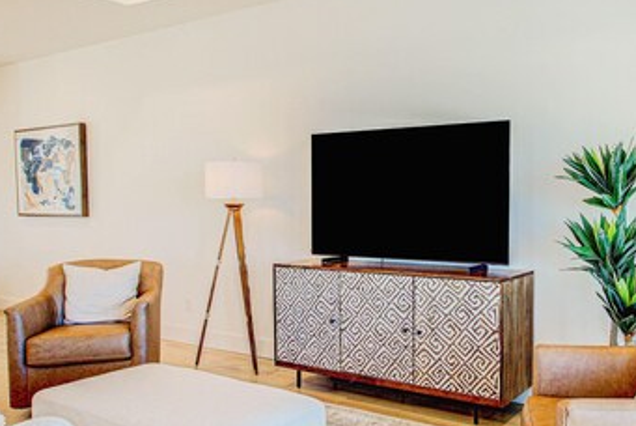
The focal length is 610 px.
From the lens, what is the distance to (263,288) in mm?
4883

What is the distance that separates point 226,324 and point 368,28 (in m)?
2.61

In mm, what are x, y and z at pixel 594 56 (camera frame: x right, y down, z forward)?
(1523, -861, 3164)

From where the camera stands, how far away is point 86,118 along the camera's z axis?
6.42 metres

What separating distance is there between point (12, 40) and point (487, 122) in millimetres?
4794

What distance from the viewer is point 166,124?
18.3 feet

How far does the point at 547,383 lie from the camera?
7.47 ft

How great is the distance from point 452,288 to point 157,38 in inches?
148

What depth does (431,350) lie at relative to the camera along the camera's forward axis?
3.30 meters

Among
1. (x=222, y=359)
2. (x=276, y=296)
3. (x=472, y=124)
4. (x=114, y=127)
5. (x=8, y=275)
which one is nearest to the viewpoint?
(x=472, y=124)

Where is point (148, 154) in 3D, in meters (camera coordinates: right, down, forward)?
(-1.47, -0.52, 5.80)

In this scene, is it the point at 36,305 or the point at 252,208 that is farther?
the point at 252,208

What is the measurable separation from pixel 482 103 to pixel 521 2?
0.62 meters

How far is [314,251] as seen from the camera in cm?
415

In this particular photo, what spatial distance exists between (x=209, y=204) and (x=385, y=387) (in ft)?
7.60

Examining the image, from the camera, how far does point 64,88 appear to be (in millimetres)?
6687

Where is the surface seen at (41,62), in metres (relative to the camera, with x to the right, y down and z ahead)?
(-2.79, -1.55, 6.95)

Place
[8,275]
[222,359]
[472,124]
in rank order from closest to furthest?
[472,124]
[222,359]
[8,275]

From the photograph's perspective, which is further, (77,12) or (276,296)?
(77,12)

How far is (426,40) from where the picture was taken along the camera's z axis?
152 inches

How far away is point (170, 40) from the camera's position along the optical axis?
18.2ft

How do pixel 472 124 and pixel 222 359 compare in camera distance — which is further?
pixel 222 359

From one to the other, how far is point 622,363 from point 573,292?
3.52ft
